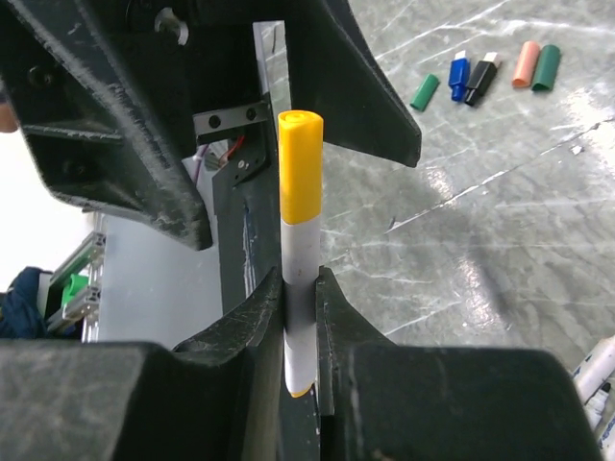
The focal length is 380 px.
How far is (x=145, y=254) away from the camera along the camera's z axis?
629 millimetres

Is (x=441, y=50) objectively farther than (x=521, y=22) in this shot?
Yes

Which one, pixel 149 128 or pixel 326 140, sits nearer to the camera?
pixel 149 128

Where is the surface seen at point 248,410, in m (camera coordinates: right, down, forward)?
(-0.011, 0.032, 0.065)

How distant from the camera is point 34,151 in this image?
0.123m

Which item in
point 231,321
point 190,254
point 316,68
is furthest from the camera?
point 190,254

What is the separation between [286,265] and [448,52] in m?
0.295

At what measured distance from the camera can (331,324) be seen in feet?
0.288

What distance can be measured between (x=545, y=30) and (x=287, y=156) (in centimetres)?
28.2

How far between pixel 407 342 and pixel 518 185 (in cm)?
13.9

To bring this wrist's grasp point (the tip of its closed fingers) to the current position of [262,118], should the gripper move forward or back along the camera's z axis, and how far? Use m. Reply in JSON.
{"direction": "forward", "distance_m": 0.040}

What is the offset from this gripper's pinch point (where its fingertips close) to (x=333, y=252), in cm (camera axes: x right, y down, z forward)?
(2.4, 0.4, 21.1)

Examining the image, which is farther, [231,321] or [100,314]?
[100,314]

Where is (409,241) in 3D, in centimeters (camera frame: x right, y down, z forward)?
(7.8, 1.1, 30.8)

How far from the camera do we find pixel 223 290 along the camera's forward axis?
453mm

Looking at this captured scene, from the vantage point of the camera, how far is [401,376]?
0.032 m

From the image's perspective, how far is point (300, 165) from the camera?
102 millimetres

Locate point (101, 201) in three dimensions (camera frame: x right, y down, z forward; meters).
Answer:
(-0.071, -0.009, 0.124)

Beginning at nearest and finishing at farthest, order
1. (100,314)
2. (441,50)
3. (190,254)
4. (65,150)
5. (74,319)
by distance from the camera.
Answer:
(65,150), (441,50), (190,254), (100,314), (74,319)

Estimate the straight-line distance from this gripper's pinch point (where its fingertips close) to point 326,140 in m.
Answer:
0.064

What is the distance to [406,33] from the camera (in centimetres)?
36.8

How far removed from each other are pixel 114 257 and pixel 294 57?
678 millimetres

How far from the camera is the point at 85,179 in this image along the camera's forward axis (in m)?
0.134

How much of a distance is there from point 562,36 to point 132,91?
30.0 centimetres

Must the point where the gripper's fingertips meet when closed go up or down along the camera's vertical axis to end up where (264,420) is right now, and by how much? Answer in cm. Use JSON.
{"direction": "down", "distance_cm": 2.4}

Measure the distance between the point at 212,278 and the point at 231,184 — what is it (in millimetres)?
123

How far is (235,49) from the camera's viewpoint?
174 mm
